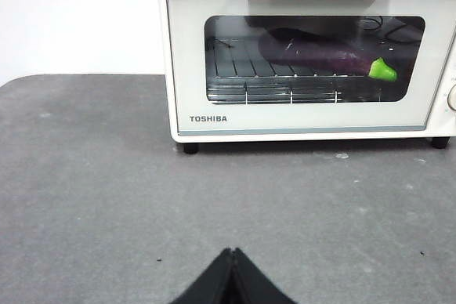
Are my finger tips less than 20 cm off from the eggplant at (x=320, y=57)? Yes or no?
No.
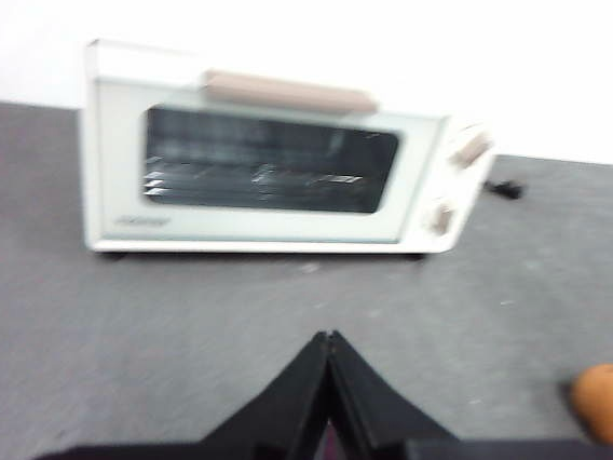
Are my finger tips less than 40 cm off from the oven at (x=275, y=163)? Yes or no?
Yes.
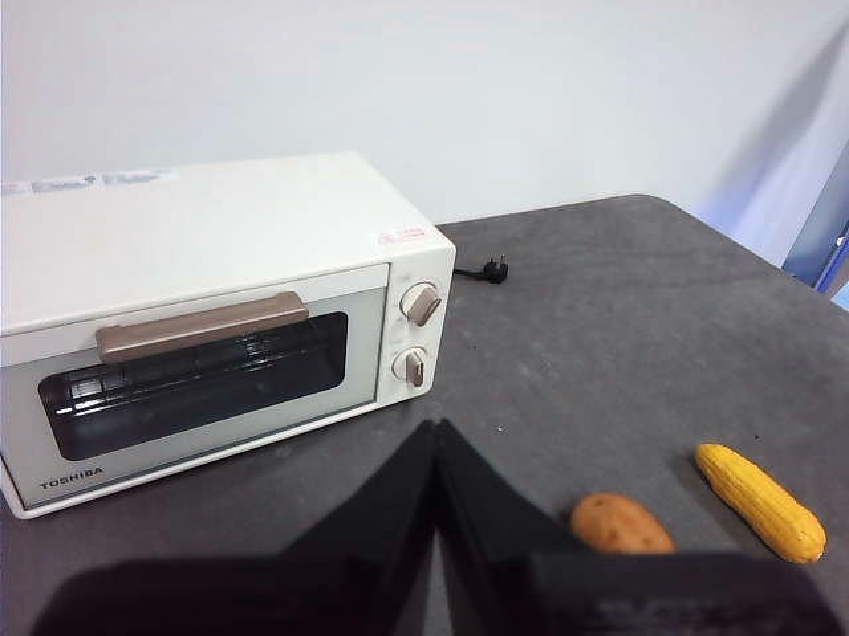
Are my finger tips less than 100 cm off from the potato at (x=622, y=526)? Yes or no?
Yes.
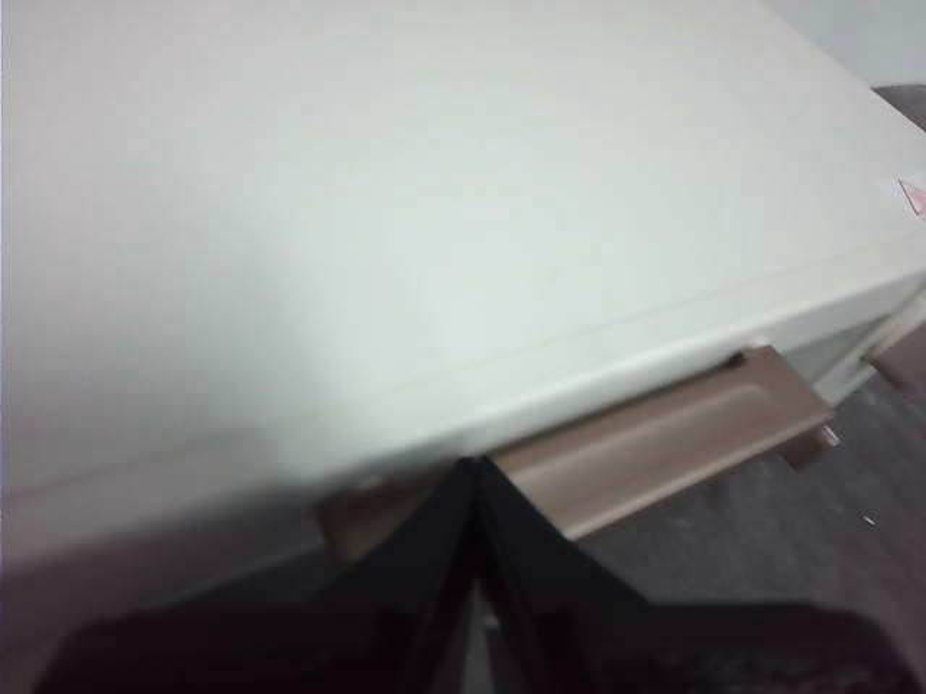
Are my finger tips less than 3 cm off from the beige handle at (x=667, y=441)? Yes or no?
No.
